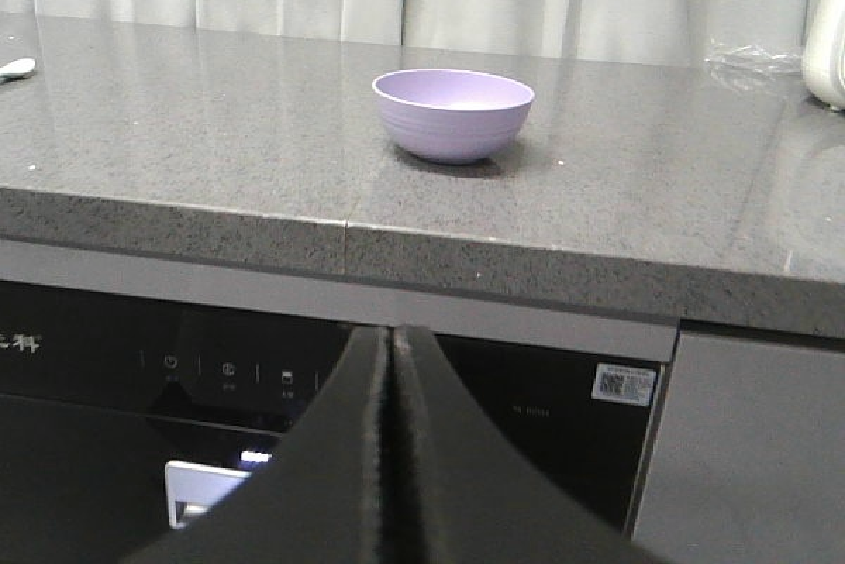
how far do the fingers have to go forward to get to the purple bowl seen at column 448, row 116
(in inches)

around 16.2 inches

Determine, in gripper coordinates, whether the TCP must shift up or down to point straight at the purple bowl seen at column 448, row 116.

down

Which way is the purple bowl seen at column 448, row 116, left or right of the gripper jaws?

right

